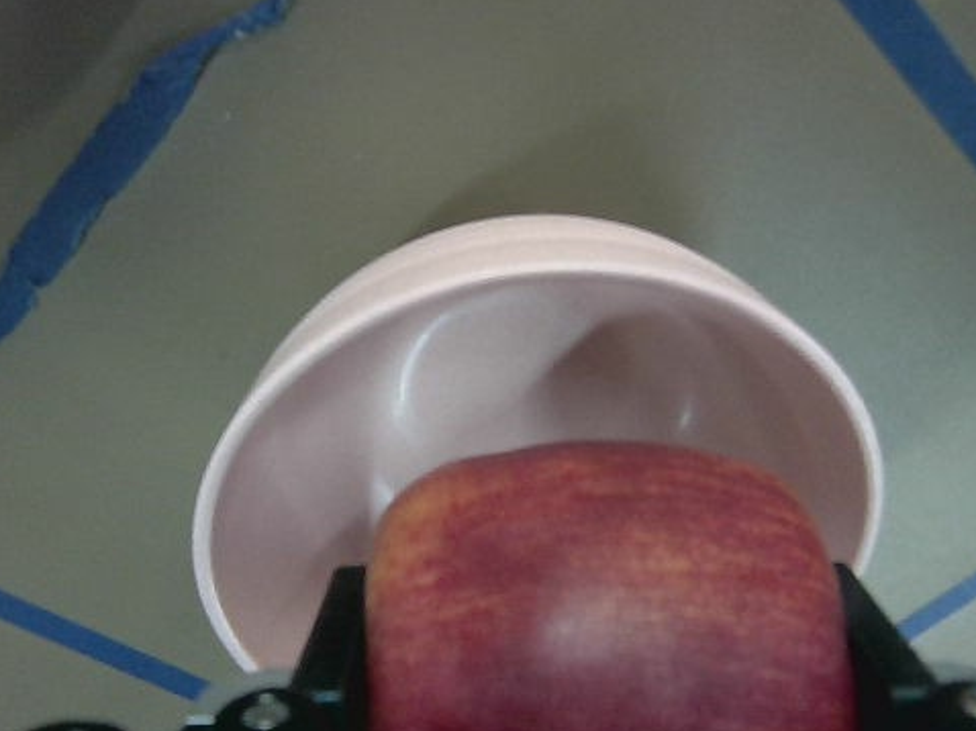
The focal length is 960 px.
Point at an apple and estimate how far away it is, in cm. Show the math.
Pixel: (611, 685)
Endpoints: (368, 658), (848, 658)
Apparent size = 848 - 368 = 480 px
Real size: about 6.2 cm
Distance = focal length * real size / apparent size = 960 * 6.2 / 480 = 12.4 cm
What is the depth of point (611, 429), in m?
0.22
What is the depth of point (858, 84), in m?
0.18
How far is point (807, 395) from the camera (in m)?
0.18
